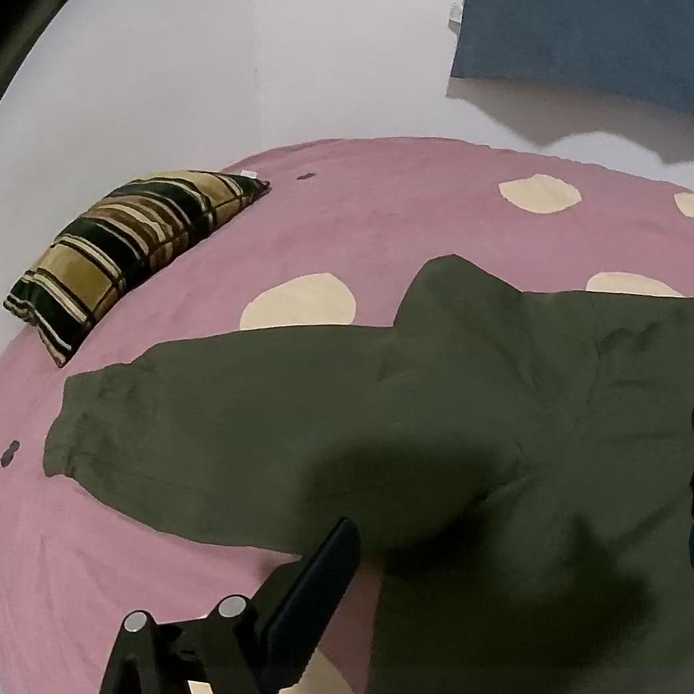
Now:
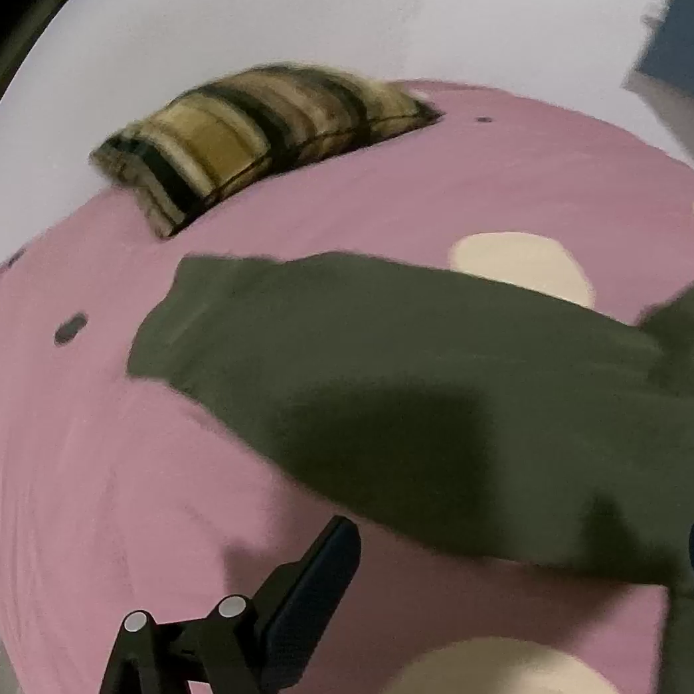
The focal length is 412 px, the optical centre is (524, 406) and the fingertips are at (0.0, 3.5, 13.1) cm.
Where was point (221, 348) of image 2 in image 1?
[88, 439]
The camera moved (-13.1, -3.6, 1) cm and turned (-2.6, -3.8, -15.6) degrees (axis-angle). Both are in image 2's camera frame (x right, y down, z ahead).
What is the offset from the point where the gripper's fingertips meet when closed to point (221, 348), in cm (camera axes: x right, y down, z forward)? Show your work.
Same point in image 1: (88, 439)
Lens distortion: too large to triangulate
Depth by eye ≈ 17.0 cm
Right of the camera ≈ -15.8 cm
Down from the camera ≈ -3.0 cm
From the fingertips = (right, down, depth) − fingertips = (-15.8, -3.0, 17.0) − (0.0, 3.5, 13.1) = (-15.8, -6.5, 3.9) cm
If I closed now, would that point be between the fingertips? no
